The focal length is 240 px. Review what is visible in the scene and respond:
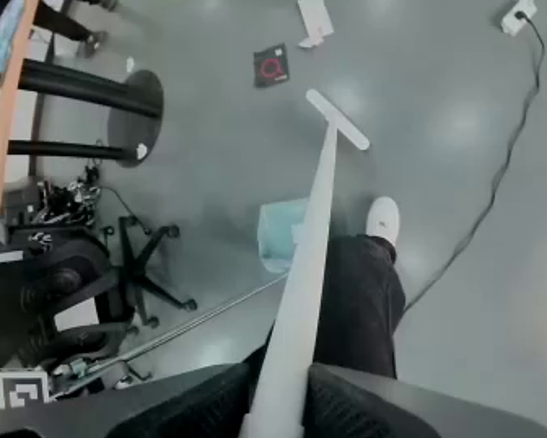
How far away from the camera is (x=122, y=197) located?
56.65 inches

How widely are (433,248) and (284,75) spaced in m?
0.852

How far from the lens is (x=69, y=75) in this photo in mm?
785

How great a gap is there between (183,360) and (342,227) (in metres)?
1.271

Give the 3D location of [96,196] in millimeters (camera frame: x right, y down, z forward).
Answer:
(-1266, -184, 1560)

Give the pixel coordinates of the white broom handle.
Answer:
(300, 280)

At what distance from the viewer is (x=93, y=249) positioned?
824mm

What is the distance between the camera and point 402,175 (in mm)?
772

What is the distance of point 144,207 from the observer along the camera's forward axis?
4.425ft

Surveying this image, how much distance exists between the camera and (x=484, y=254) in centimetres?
66.7

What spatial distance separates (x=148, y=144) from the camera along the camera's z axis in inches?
50.26

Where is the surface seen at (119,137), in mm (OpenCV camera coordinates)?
(-976, -534, 1406)

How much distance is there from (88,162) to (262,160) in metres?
1.517

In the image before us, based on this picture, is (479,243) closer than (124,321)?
Yes

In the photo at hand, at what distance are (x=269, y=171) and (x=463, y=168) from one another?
0.698 meters

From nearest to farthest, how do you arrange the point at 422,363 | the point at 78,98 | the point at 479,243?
the point at 479,243, the point at 422,363, the point at 78,98

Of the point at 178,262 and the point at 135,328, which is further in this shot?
the point at 135,328

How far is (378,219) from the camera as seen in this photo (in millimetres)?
746
